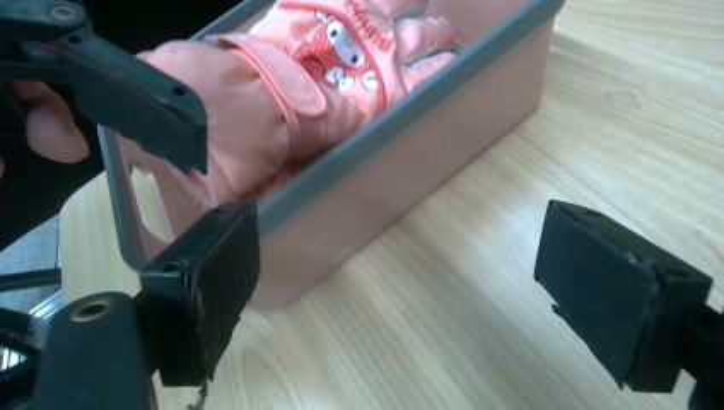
How far into the scene is the spot at pixel (449, 67), counting from the camera?
A. 29.1 centimetres B. 50.4 centimetres C. 16.8 centimetres D. 87.2 centimetres
C
How far back from the lens is the spot at pixel (173, 135)?
A. 15.1 centimetres B. 9.7 centimetres
B
How far does the spot at pixel (171, 339) lie from the point of view of this shot?
A. 6.1 centimetres B. 4.1 centimetres C. 2.8 centimetres D. 1.9 centimetres
A
